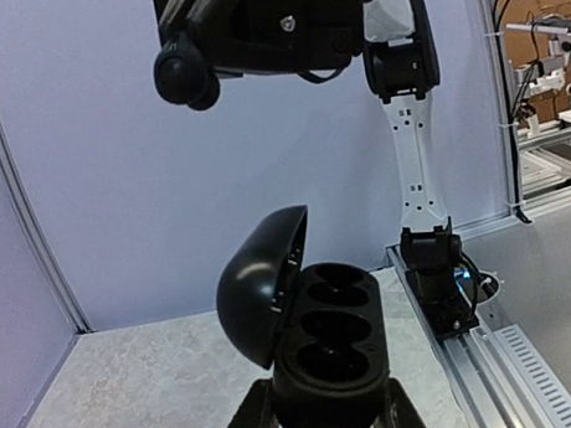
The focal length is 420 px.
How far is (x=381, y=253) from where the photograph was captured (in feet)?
2.815

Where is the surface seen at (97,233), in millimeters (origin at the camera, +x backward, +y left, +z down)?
(-849, 403, 47)

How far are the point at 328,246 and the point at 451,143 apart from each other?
0.321 meters

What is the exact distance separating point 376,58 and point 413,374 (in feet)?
1.378

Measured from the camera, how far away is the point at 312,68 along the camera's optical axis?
18.0 cm

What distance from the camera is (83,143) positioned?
779 mm

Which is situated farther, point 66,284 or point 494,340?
point 66,284

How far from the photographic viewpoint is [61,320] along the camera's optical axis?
874 millimetres

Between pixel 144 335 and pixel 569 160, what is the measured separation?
112.9 cm

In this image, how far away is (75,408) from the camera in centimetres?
63.3

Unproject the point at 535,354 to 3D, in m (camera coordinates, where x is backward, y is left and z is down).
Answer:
(-0.473, -0.325, 0.194)

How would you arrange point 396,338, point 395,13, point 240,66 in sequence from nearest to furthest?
point 240,66
point 395,13
point 396,338

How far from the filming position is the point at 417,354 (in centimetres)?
55.9

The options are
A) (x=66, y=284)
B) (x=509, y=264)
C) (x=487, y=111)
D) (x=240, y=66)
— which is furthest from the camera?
(x=66, y=284)

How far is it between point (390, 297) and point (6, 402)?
0.735 metres

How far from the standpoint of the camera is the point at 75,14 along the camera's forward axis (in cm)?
68.6

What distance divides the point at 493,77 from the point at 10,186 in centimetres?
102.8

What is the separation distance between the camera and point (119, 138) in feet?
2.544

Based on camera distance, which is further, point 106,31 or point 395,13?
point 106,31

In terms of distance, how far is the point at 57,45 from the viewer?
27.87 inches

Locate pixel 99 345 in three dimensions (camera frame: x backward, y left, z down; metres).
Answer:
(-0.809, 0.392, 0.279)

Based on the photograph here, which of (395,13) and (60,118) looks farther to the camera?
(60,118)

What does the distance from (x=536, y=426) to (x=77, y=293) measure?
93.1 centimetres
